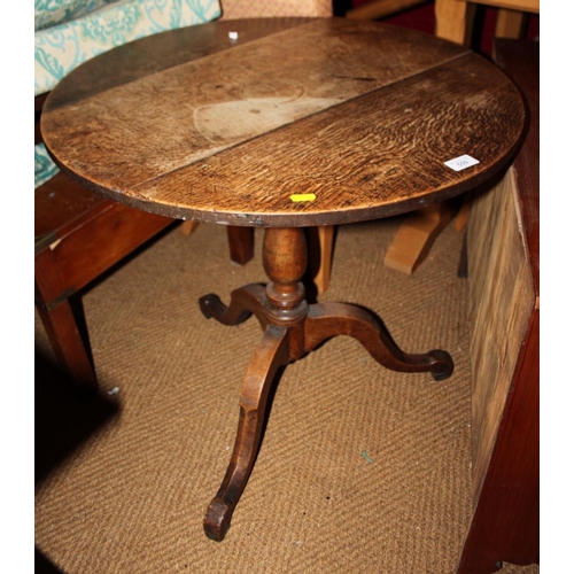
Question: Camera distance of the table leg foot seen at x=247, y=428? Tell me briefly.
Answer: Measured from the camera, the table leg foot seen at x=247, y=428 is 65.1 inches away.

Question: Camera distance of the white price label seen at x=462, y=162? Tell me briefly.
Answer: Measured from the camera, the white price label seen at x=462, y=162 is 53.6 inches away.

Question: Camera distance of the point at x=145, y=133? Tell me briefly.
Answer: Measured from the camera, the point at x=145, y=133 is 57.3 inches away.

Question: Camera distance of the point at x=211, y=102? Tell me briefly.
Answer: Measured from the camera, the point at x=211, y=102 is 61.1 inches away.

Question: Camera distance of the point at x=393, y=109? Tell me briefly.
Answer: Measured from the camera, the point at x=393, y=109 is 59.4 inches away.

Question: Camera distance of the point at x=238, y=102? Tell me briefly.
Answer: Measured from the camera, the point at x=238, y=102 is 61.1 inches away.

